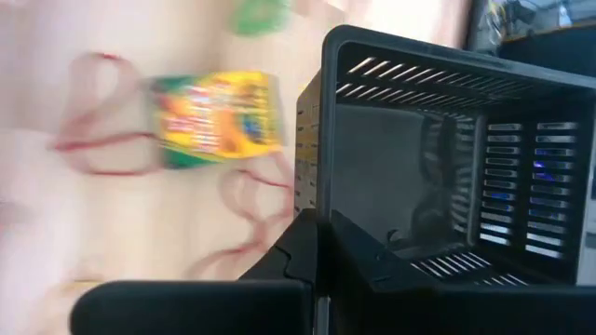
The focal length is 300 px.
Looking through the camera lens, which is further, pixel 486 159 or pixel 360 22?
pixel 360 22

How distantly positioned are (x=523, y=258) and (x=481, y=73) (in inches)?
4.79

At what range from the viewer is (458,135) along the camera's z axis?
0.200 meters

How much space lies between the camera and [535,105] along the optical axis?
17.6cm

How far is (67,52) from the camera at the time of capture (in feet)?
0.694

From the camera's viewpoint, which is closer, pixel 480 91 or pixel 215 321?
pixel 215 321

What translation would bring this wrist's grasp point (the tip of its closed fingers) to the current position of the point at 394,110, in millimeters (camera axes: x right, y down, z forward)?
(49, -55, 75)

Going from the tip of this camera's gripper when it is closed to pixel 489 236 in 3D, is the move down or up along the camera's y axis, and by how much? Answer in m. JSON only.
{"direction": "down", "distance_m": 0.026}

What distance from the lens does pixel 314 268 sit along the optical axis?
6.5 centimetres

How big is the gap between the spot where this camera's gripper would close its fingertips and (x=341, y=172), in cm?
6.7

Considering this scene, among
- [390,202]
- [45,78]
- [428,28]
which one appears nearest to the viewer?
[390,202]

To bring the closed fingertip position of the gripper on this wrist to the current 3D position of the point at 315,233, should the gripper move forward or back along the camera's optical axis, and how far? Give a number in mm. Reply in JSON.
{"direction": "back", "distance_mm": 25}

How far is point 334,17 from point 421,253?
0.893 feet

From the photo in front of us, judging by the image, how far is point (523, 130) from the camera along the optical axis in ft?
0.602

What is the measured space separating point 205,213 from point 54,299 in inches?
4.94

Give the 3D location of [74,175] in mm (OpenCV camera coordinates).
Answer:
(-165, 4, 222)

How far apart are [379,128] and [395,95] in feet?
0.086

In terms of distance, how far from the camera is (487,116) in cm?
20.1

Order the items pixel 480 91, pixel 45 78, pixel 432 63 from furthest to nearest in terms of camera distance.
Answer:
pixel 45 78
pixel 480 91
pixel 432 63

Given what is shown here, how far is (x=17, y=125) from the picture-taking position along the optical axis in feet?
0.661

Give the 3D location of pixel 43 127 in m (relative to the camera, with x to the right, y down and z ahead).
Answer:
(-0.177, -0.030, 0.209)

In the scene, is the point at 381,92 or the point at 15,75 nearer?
the point at 381,92

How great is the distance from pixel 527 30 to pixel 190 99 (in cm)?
282.9

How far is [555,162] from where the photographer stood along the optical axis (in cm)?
16.9

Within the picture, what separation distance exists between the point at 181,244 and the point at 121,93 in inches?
5.38

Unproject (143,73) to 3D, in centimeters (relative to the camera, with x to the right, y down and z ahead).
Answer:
(-12.2, -7.8, 23.9)

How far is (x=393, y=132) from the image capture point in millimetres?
184
